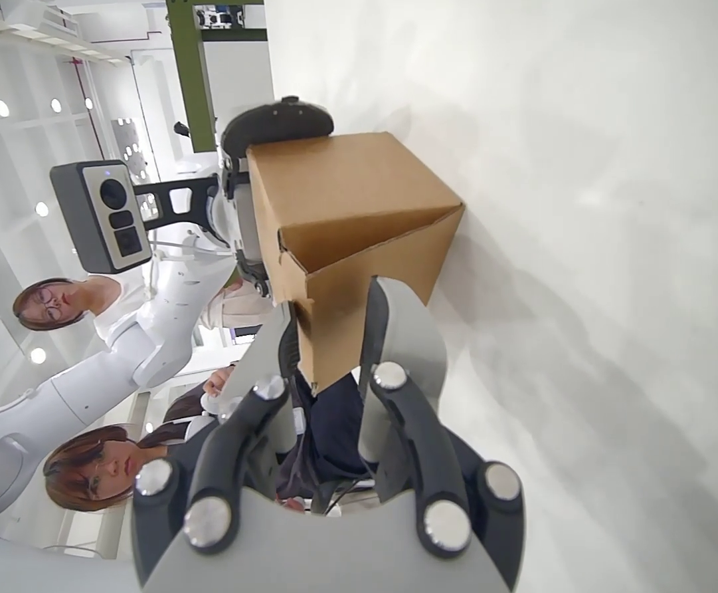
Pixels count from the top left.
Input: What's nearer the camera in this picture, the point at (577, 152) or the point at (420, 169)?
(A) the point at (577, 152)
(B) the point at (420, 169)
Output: (A)
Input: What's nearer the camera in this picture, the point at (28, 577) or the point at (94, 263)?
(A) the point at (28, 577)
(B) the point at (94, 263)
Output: (B)
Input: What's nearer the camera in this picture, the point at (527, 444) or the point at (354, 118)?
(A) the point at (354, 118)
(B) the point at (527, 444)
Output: (B)
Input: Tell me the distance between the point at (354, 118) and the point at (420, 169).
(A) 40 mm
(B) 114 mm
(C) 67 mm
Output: (B)
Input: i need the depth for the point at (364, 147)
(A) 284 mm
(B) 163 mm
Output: (B)
